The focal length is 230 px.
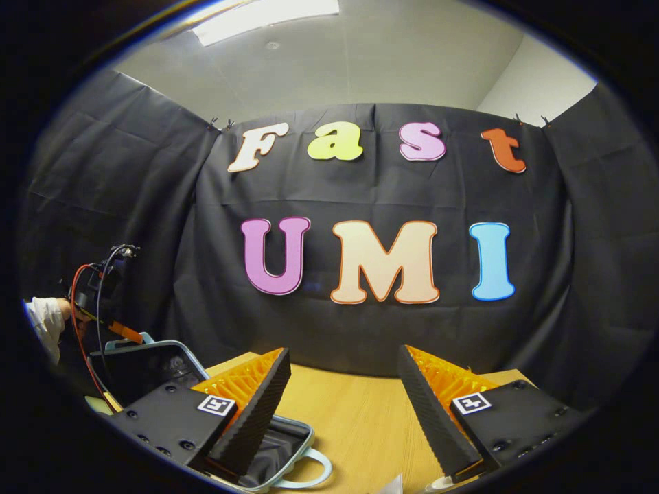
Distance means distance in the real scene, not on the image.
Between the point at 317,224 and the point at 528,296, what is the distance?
34.40 inches

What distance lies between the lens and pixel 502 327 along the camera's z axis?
55.9 centimetres

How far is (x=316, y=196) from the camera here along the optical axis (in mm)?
830

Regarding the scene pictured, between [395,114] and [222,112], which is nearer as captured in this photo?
[395,114]

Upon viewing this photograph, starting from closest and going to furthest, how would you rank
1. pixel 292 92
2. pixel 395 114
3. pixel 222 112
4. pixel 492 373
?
pixel 492 373, pixel 395 114, pixel 292 92, pixel 222 112

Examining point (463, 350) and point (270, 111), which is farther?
point (270, 111)

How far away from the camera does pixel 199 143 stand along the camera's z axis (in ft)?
3.241

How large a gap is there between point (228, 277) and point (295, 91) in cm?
235.8

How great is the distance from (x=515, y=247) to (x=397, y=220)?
477 mm

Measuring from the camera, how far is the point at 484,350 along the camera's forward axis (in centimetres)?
56.5

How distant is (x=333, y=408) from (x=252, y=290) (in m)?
0.574

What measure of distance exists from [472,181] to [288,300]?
885 mm

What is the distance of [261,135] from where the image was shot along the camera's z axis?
100.5 centimetres

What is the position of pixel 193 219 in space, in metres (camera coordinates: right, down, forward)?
(-0.699, -0.160, 0.958)

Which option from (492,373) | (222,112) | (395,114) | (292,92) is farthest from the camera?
(222,112)

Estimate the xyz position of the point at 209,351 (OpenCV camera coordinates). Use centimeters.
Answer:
(-60.5, 57.3, 84.8)

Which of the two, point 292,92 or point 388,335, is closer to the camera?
point 388,335

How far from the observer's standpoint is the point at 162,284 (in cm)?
79.5

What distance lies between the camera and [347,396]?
21.60 inches

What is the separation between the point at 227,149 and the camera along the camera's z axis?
40.95 inches

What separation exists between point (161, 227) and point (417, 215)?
111.5cm

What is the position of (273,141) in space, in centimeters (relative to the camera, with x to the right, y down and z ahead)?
(-29.3, -60.2, 96.8)

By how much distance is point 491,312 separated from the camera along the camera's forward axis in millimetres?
585
